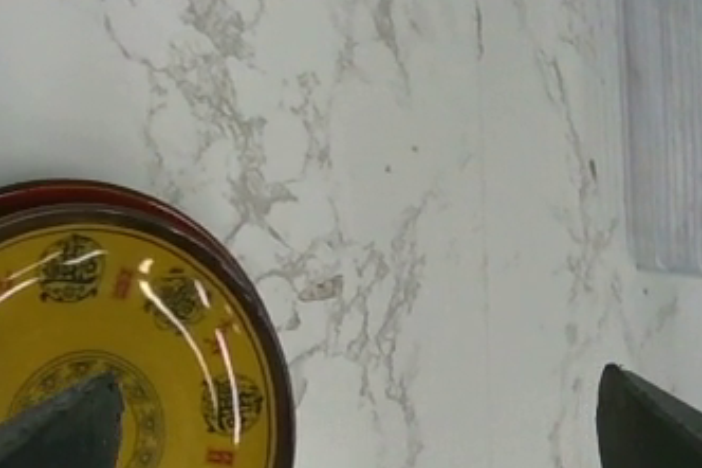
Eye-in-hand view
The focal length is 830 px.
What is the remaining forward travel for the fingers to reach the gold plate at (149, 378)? approx. 7.6 centimeters
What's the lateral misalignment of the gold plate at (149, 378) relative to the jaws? 7.1 centimeters to the left
